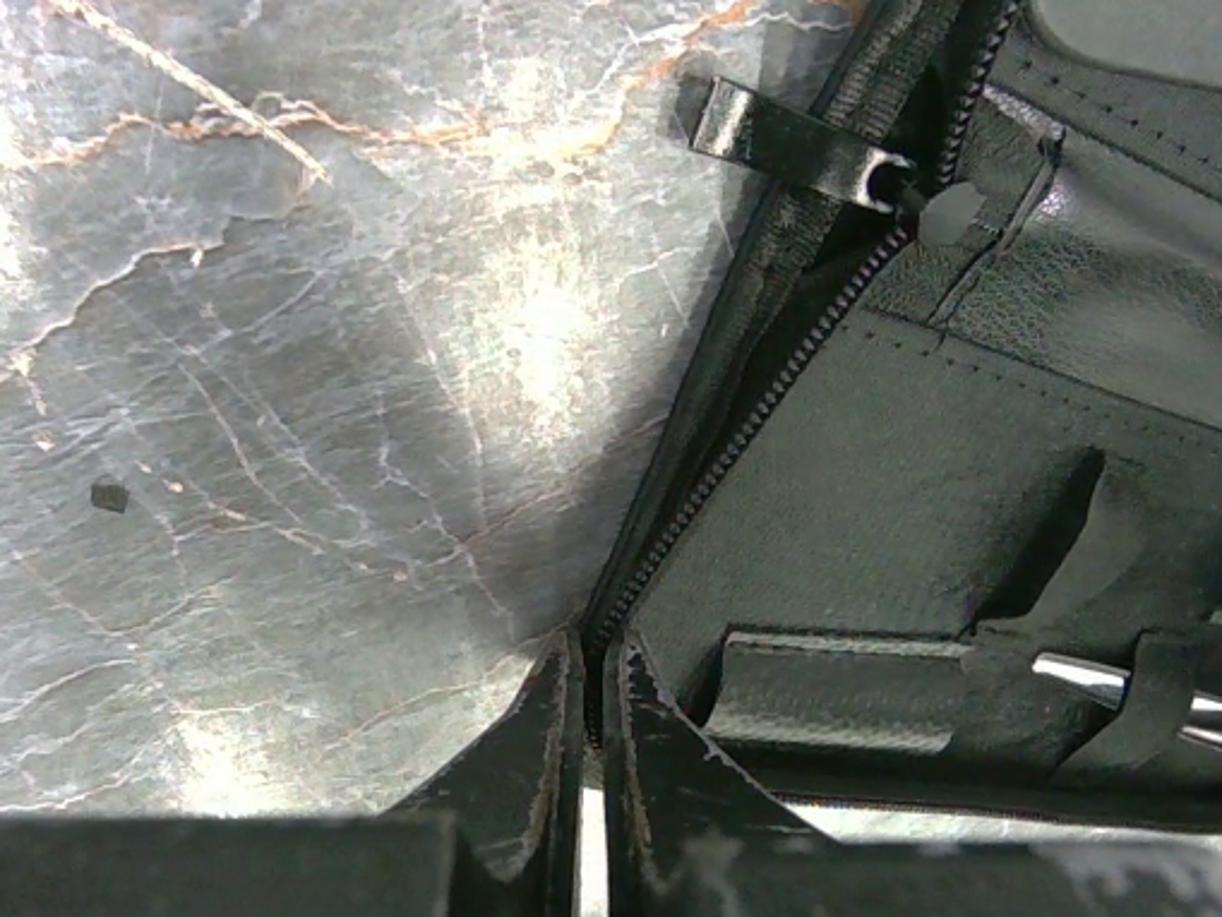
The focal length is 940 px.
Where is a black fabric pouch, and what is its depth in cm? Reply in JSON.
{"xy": [1007, 440], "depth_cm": 15.4}
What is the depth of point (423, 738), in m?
0.152
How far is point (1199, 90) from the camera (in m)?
0.129
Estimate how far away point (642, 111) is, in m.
0.113
